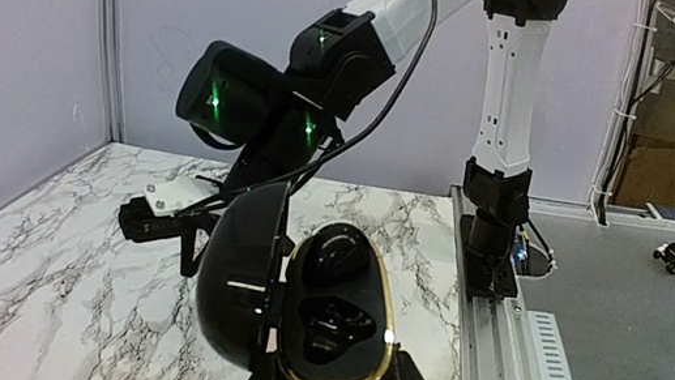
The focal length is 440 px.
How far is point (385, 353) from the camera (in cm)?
7.7
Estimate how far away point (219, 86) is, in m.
0.317
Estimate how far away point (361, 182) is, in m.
0.834
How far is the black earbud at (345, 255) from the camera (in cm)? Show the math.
True size ≈ 1.4 cm
Edges: (306, 255), (370, 255)
Apparent size = 370 − 306 = 64 px
Distance from the camera = focal length × true size / apparent size = 440 × 1.4 / 64 = 9.6 cm
